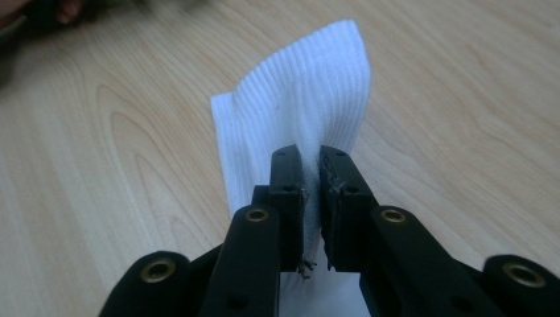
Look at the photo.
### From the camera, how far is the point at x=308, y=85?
111 mm

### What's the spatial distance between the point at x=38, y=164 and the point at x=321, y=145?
183 mm

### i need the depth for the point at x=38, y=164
180 mm

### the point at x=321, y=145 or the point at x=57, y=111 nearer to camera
the point at x=321, y=145

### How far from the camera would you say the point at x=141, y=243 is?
156 mm

